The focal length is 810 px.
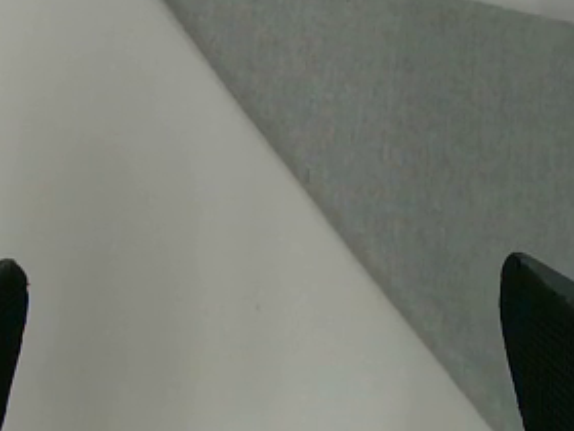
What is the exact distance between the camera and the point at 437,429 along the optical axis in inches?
21.02

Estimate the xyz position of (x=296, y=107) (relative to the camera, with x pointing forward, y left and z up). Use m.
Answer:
(0.542, -0.006, 0.073)

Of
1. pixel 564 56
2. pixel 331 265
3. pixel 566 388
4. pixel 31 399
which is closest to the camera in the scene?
pixel 566 388

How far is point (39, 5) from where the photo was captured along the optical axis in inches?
19.26

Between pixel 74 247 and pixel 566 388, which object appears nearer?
pixel 566 388

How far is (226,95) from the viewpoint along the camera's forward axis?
525 millimetres

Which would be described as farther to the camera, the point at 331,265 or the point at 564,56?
the point at 564,56

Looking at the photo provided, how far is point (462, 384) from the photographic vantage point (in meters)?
0.545

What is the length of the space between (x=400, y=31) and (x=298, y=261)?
0.639 ft

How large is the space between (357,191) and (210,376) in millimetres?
158

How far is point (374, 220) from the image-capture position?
54.5 centimetres

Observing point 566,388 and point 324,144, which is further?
point 324,144

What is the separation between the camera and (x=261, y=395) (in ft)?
1.616

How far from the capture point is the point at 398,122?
570 millimetres

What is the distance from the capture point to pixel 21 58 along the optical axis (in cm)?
47.8

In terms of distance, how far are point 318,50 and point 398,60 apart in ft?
0.209

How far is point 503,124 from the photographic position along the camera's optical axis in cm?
60.7

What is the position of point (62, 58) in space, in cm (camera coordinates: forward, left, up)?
(48.7, 13.9, 9.7)

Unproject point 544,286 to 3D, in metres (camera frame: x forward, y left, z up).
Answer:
(0.128, -0.040, -0.011)

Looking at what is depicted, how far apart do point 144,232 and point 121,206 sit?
0.83 inches

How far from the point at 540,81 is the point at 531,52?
0.024 m

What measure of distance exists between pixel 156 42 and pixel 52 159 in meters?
0.105

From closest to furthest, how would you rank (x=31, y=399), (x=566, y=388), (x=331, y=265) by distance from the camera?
(x=566, y=388) → (x=31, y=399) → (x=331, y=265)
